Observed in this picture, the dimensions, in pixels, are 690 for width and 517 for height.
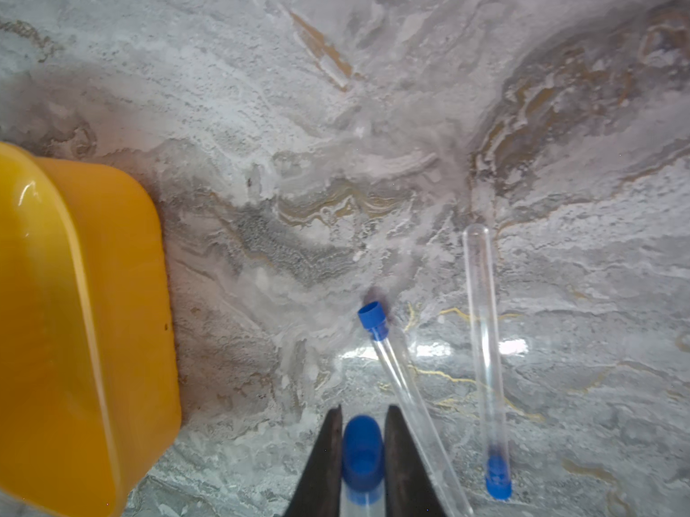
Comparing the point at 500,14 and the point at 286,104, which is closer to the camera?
the point at 500,14

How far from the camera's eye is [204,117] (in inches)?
7.86

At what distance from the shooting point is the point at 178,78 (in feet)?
0.652

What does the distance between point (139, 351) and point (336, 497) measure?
0.648 feet

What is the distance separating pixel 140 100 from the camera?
0.692 feet

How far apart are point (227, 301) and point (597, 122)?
24.5 centimetres

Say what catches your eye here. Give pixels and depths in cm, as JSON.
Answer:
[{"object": "test tube", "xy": [362, 450], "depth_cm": 8.5}]

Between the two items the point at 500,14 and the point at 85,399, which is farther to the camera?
the point at 85,399

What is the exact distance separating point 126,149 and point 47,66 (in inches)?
3.18

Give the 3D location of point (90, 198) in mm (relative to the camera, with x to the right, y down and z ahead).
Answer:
(-142, -32, 176)

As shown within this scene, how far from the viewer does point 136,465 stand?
21.4 cm

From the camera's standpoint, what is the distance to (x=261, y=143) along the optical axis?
0.630 feet

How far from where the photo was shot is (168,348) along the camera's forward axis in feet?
0.785

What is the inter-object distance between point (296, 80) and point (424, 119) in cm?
7.8

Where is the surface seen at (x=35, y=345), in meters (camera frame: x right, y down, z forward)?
(-0.275, 0.072, 0.285)

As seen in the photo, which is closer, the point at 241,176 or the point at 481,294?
the point at 481,294

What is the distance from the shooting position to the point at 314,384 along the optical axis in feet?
0.733

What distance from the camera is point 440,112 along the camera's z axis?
0.518 feet
